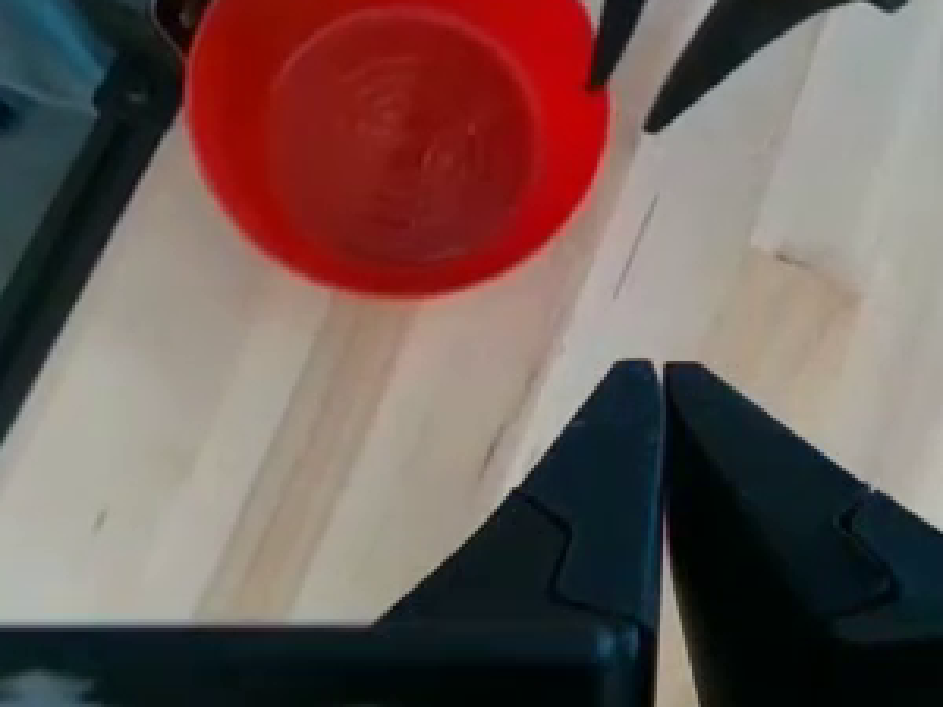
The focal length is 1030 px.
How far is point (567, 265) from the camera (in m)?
0.332
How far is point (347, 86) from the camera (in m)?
0.331
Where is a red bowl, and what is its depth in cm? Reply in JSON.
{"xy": [397, 120], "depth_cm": 33.2}
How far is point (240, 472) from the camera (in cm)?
30.3
